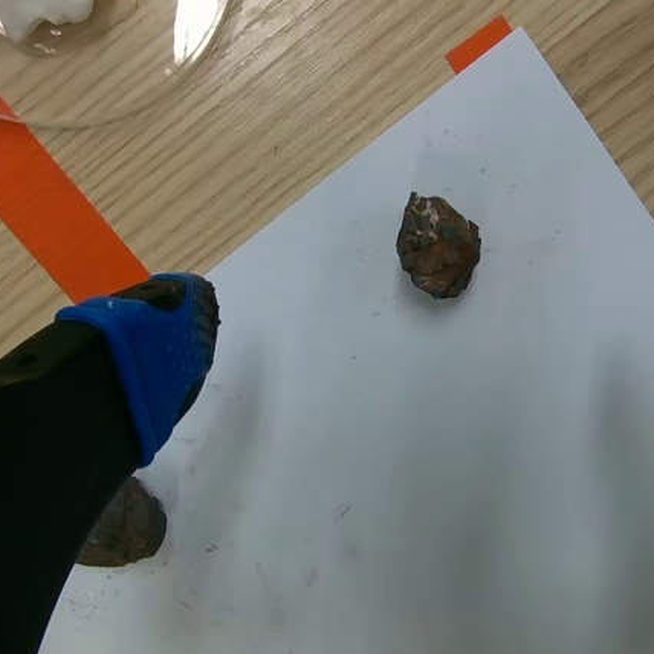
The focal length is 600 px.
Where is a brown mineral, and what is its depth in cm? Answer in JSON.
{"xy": [439, 246], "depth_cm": 14.1}
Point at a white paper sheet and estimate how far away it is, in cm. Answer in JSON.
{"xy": [411, 475], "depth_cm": 16.7}
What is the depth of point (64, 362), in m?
0.074
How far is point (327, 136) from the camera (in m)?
0.156
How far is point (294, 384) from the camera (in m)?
0.161
